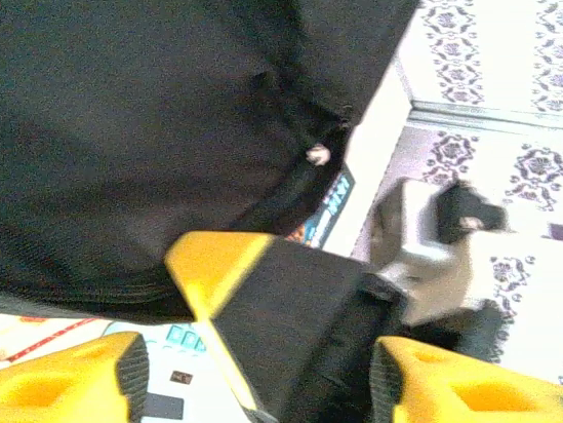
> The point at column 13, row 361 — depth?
approx. 23.2 cm
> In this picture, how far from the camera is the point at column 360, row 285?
approx. 13.6 cm
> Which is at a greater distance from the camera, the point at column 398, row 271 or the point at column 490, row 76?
the point at column 490, row 76
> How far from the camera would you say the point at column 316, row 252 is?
approx. 14.0 cm
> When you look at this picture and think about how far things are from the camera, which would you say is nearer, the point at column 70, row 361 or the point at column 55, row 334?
the point at column 70, row 361
